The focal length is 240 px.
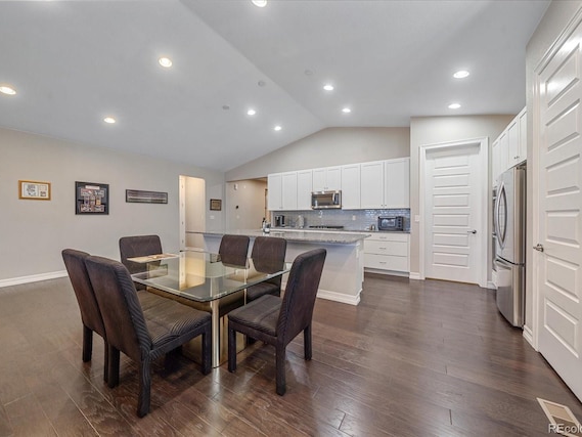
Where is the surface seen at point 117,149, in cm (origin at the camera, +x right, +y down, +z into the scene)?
(-371, -146, 510)

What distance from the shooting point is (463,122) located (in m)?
3.98

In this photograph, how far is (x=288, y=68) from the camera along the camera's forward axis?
126 inches

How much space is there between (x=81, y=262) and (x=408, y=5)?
3098 mm

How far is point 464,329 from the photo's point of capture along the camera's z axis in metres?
2.48

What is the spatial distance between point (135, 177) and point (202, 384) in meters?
5.21

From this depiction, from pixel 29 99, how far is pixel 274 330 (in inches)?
180

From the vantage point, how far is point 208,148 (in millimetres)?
5843

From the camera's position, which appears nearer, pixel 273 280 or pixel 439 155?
pixel 273 280

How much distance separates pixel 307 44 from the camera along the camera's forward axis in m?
2.65

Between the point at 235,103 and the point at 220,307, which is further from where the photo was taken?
the point at 235,103

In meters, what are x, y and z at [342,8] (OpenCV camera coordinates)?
(0.45, -1.84, 2.13)

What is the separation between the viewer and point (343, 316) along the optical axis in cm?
274

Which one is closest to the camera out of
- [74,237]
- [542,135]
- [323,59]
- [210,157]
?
[542,135]

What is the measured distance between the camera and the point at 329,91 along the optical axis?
3.73 m

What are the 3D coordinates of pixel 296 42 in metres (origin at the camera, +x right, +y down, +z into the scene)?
(0.05, -1.92, 2.65)

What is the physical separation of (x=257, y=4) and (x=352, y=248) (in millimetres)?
2727

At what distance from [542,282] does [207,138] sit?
18.5ft

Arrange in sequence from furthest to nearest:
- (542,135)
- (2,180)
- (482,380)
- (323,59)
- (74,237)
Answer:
1. (74,237)
2. (2,180)
3. (323,59)
4. (542,135)
5. (482,380)

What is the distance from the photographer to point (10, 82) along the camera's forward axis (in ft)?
9.75

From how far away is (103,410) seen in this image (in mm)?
1408

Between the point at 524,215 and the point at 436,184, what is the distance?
2.02m

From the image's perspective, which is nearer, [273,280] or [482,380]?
[482,380]
